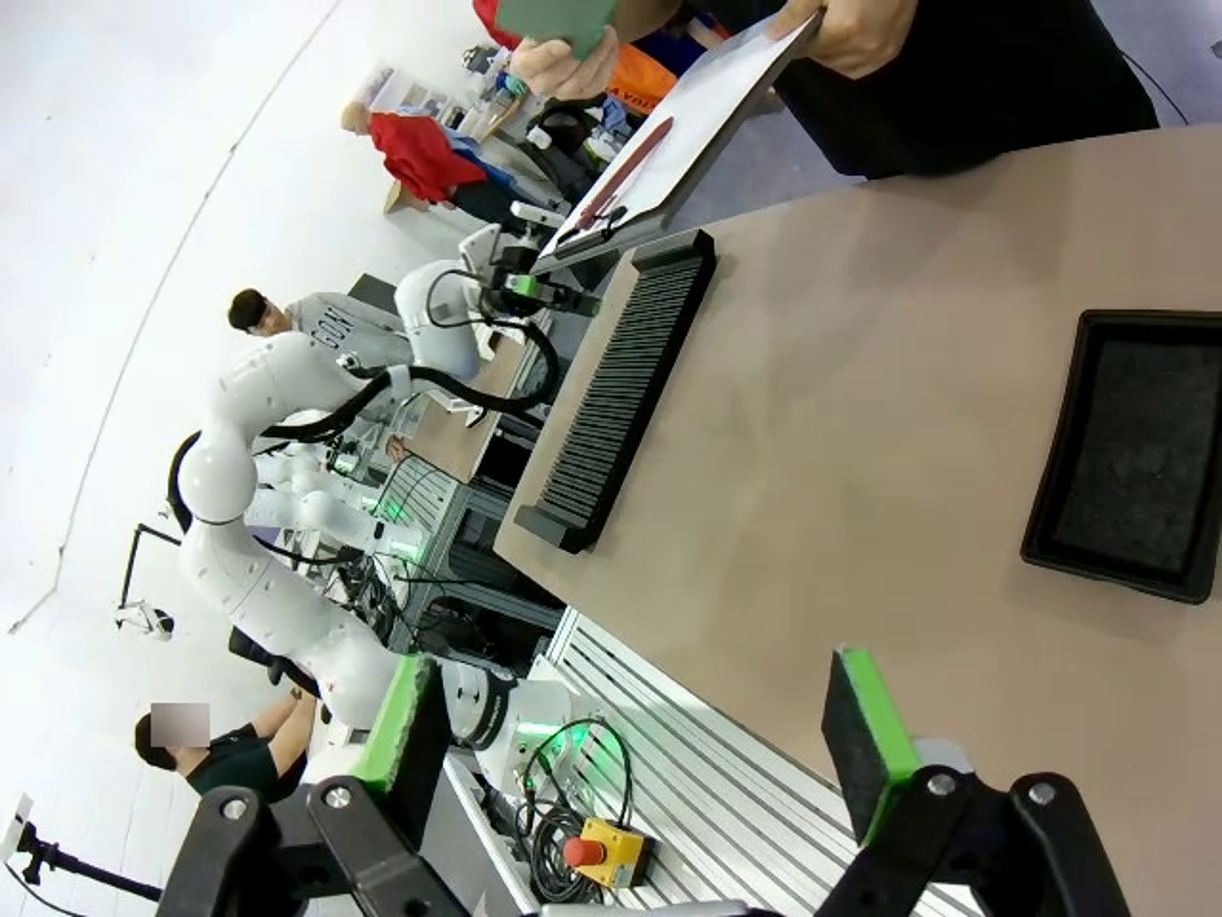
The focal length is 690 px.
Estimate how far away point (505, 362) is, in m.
2.088
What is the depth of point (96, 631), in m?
4.069
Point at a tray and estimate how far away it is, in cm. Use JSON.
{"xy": [1137, 457], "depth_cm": 35.5}
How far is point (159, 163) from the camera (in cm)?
387.5
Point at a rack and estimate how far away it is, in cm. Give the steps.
Location: (621, 383)
Opposite edges: (549, 543), (693, 231)
Apparent size = sqrt((693 - 549)**2 + (543 - 231)**2) = 344 px
True size ~ 48.0 cm
Distance from the camera = focal length * true size / apparent size = 690 * 48.0 / 344 = 96.3 cm
